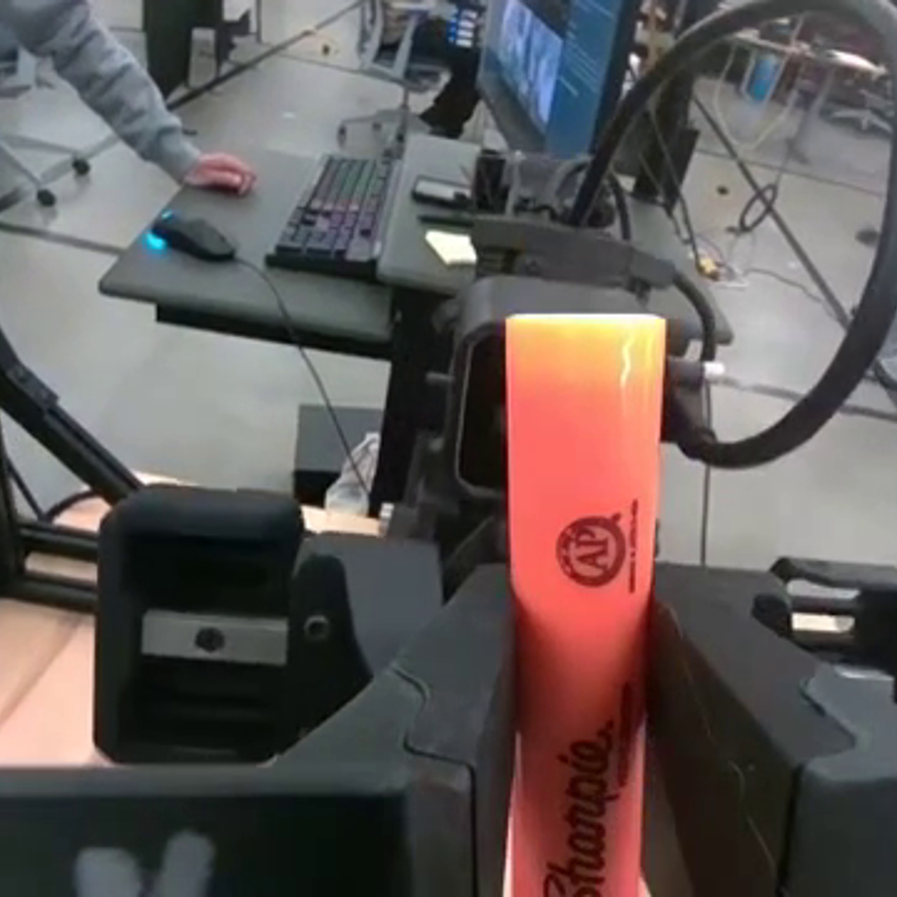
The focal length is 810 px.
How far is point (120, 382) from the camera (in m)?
2.293
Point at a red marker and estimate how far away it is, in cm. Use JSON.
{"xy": [586, 360], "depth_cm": 8.7}
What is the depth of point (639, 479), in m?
0.090
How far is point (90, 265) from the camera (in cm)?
276.6
